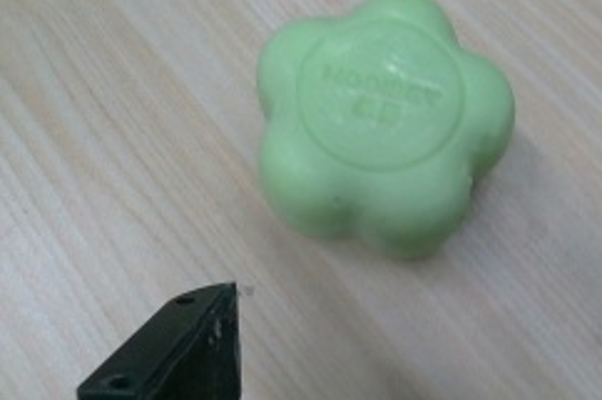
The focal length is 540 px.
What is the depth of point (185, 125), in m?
0.158
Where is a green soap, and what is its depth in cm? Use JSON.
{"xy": [389, 108], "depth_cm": 12.3}
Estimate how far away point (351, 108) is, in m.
0.123
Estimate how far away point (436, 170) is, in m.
0.121
